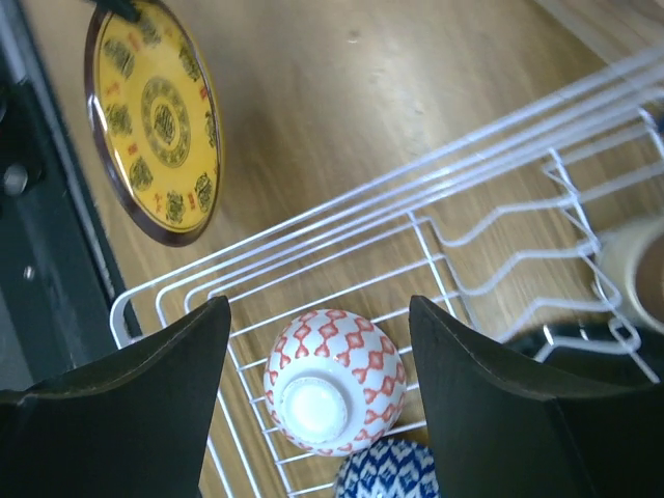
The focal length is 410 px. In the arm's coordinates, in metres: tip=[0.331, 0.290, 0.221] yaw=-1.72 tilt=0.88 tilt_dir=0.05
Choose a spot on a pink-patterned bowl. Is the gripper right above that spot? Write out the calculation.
Pink-patterned bowl: at (335, 374)
Going straight down, the gripper lands at: (382, 270)
Error right in the picture ≈ -0.024 m
Error up in the picture ≈ -0.067 m
Picture right, in the arm's axes = (cos(yaw), sin(yaw)) = (cos(-1.72), sin(-1.72)) = (-0.149, -0.989)
Picture up, in the arm's axes = (-sin(yaw), cos(yaw)) = (0.989, -0.149)
Move = error right × picture right + error up × picture up = -0.024 × (-0.149, -0.989) + (-0.067) × (0.989, -0.149) = (-0.063, 0.034) m
New position = tip + move = (0.331, 0.290) + (-0.063, 0.034) = (0.268, 0.324) m
Length of the move = √((-0.063)² + 0.034²) = 0.072 m
Lined up (within 0.02 m)? 0.072 ≥ 0.02, so no
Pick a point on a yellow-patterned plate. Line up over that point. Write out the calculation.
Yellow-patterned plate: at (150, 95)
Going straight down, the gripper lands at: (382, 270)
Error right in the picture ≈ -0.137 m
Error up in the picture ≈ 0.120 m
Picture right, in the arm's axes = (cos(yaw), sin(yaw)) = (cos(-1.72), sin(-1.72)) = (-0.149, -0.989)
Picture up, in the arm's axes = (-sin(yaw), cos(yaw)) = (0.989, -0.149)
Move = error right × picture right + error up × picture up = -0.137 × (-0.149, -0.989) + 0.120 × (0.989, -0.149) = (0.139, 0.118) m
New position = tip + move = (0.331, 0.290) + (0.139, 0.118) = (0.470, 0.408) m
Length of the move = √(0.139² + 0.118²) = 0.182 m
Lined up to begin with (within 0.02 m)? 0.182 ≥ 0.02, so no
